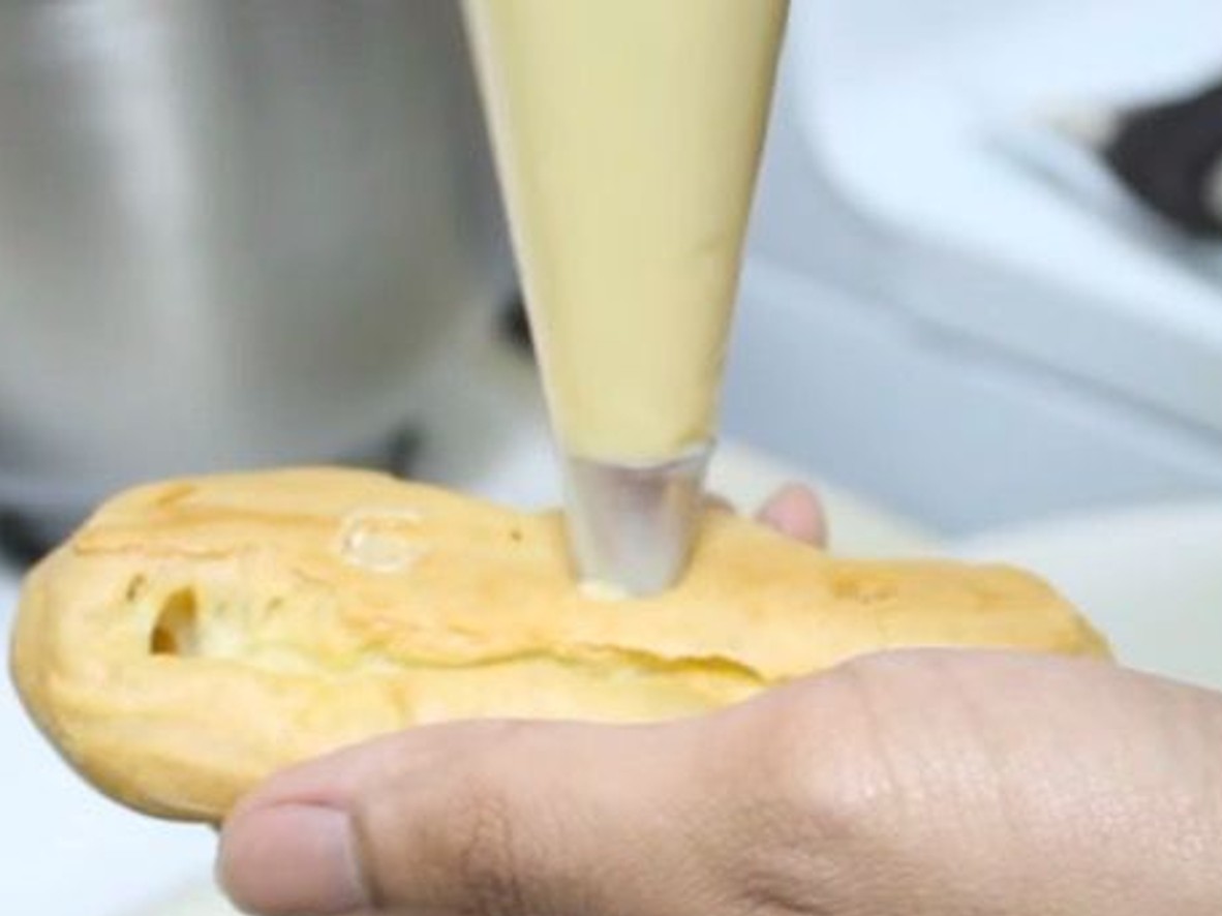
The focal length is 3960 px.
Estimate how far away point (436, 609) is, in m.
0.464
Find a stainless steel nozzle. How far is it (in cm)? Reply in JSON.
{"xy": [634, 520], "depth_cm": 46.7}
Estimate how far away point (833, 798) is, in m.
0.430
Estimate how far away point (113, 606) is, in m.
0.457
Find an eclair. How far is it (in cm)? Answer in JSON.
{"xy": [430, 627], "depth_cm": 46.2}
